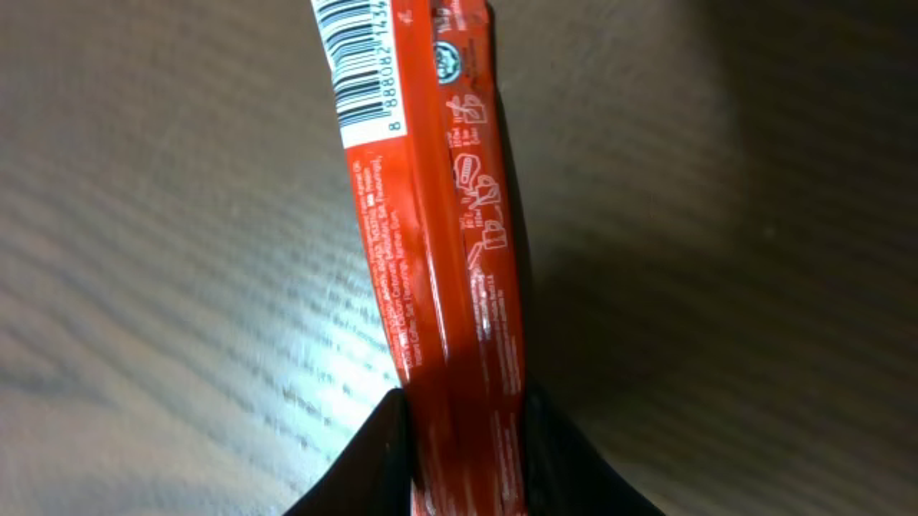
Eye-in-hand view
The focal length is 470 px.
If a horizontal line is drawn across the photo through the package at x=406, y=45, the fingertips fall below it.
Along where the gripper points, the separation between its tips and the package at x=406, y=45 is 2 cm.
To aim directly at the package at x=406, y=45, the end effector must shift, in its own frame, up.
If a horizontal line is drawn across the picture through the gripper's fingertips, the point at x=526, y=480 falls below it.
